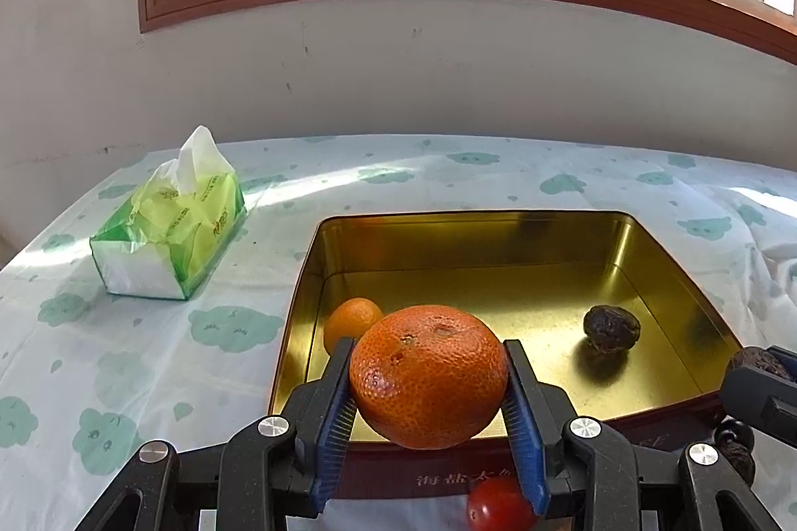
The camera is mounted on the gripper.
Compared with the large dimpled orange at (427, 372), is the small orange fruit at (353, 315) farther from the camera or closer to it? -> Farther.
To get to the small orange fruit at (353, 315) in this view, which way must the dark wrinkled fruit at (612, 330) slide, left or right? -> Left.
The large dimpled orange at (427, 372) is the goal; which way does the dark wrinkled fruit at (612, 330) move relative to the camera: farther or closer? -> Closer.
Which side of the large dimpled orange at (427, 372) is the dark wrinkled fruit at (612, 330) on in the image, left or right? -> Right.
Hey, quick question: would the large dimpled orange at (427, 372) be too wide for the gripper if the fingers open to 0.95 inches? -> Yes.
